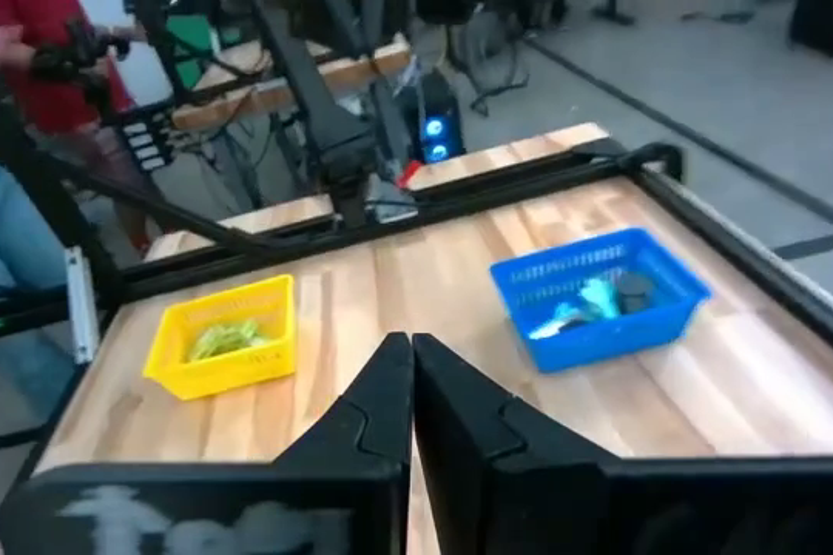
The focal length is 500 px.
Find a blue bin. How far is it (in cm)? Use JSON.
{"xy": [540, 278], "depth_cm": 50.5}
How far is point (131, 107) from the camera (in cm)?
171.8
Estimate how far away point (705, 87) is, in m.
2.90
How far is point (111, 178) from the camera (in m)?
0.63
